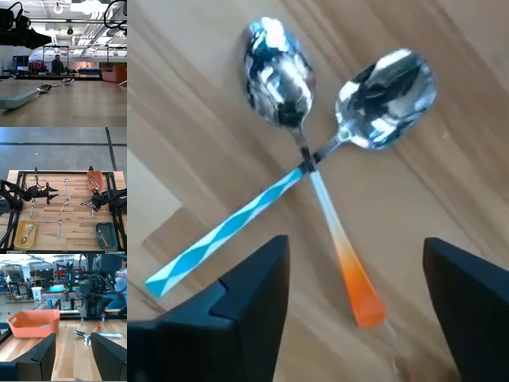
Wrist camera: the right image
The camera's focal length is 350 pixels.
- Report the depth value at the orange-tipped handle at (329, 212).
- about 17.9 centimetres
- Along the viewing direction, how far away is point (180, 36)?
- about 16.7 centimetres
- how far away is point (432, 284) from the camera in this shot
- about 9.5 centimetres
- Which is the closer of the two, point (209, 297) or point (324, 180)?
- point (209, 297)
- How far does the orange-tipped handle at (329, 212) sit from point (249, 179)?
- about 4.4 centimetres
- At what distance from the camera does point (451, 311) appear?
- about 8.4 centimetres
